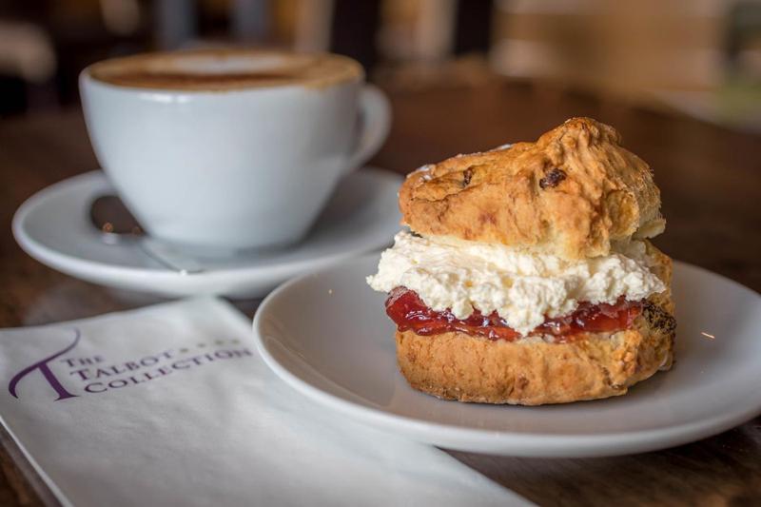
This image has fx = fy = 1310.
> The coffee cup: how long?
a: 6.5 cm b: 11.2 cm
b
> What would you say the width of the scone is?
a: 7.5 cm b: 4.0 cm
a
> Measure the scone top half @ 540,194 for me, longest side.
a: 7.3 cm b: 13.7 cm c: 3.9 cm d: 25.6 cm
a
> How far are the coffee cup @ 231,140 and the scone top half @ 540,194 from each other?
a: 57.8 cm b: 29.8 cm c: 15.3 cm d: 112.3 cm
c
